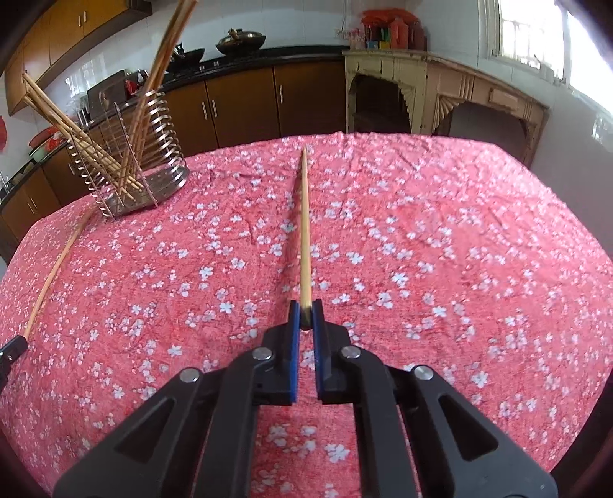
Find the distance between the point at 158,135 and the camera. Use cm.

Roughly 19.5 cm

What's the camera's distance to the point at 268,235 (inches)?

Roughly 7.5 in

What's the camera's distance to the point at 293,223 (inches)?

Roughly 7.8 in

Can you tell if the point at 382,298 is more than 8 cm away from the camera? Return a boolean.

True

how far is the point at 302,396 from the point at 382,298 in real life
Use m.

Roughly 0.078 m

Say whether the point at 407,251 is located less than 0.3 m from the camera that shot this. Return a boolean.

True

